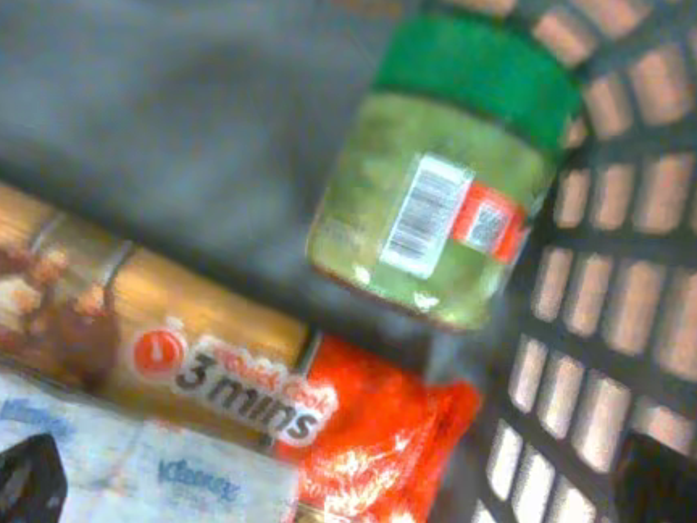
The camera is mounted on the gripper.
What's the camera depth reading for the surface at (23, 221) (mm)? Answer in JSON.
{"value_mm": 193}
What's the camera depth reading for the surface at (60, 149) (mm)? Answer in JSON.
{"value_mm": 211}
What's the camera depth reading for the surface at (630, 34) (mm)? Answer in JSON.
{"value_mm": 151}
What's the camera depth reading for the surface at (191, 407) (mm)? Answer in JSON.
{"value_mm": 187}
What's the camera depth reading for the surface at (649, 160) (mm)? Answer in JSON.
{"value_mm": 157}
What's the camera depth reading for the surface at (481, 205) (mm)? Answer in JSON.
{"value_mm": 156}
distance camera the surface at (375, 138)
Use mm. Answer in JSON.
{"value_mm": 162}
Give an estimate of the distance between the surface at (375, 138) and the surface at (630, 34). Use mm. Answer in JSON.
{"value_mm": 78}
